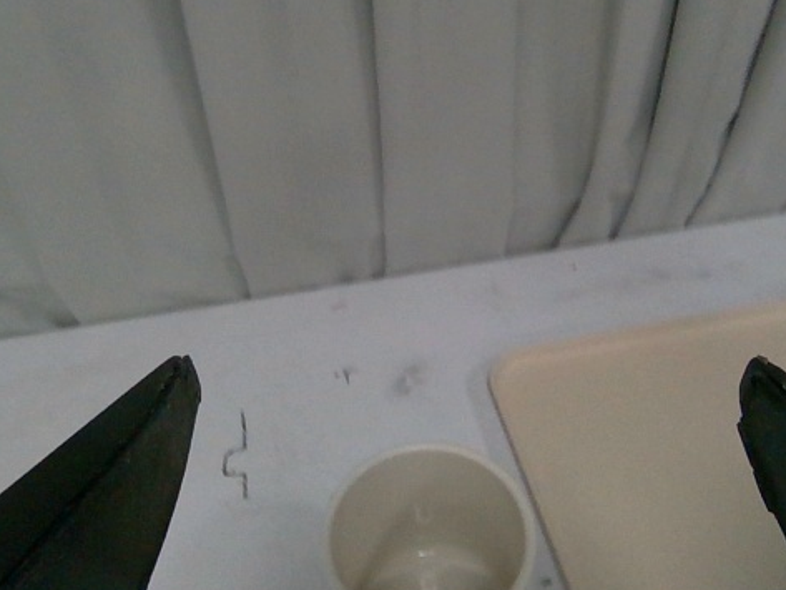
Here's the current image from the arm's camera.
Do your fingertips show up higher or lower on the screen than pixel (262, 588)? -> higher
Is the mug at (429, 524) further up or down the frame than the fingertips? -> down
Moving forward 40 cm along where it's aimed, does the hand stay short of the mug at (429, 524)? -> no
